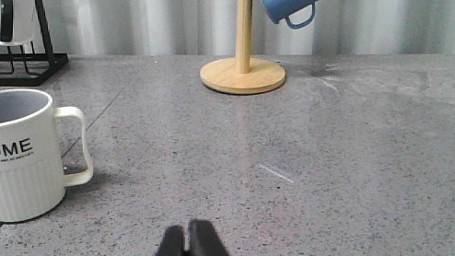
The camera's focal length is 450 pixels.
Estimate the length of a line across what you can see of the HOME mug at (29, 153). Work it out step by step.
Actual span ≈ 11.5 cm
Endpoints: (6, 90), (49, 209)
Span in pixels = √((49 - 6)² + (209 - 90)²) = 127 px
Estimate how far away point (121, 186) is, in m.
0.44
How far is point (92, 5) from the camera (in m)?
0.81
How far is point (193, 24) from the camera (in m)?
0.82
